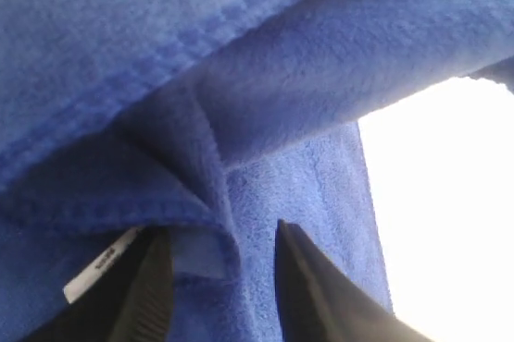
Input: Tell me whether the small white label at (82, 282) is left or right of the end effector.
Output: Left
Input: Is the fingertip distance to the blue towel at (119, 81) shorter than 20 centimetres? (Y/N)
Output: Y
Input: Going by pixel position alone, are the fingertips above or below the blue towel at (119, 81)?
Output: Below
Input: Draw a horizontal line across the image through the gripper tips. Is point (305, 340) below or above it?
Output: Below
